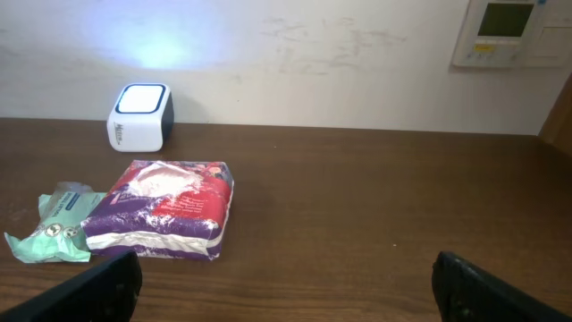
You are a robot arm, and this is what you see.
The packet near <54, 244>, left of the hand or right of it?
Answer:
left
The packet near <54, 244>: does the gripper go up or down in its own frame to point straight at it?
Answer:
down
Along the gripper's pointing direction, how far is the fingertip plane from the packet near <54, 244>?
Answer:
14.2cm
